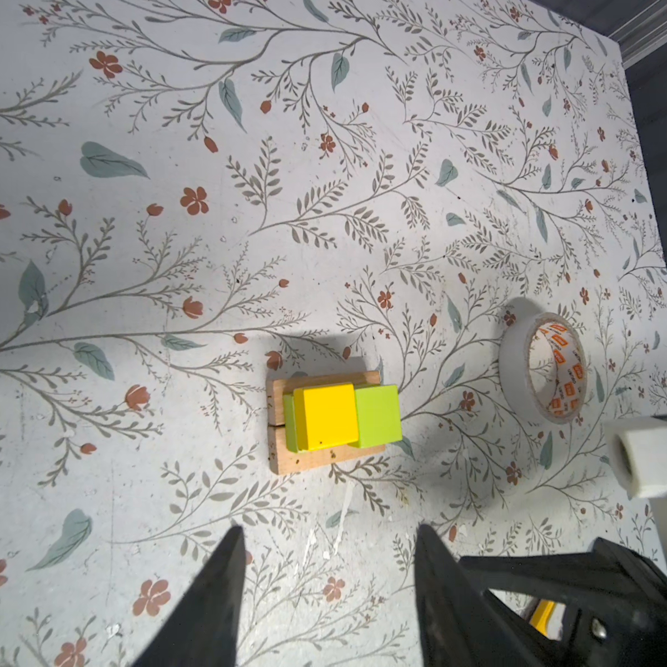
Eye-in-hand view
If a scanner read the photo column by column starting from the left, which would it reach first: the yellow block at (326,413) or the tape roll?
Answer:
the yellow block
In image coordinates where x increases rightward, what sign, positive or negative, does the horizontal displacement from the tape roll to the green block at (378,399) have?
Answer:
negative
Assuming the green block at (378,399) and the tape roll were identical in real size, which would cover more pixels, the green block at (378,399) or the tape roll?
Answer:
the green block
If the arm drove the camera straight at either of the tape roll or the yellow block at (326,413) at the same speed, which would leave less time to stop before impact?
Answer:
the yellow block
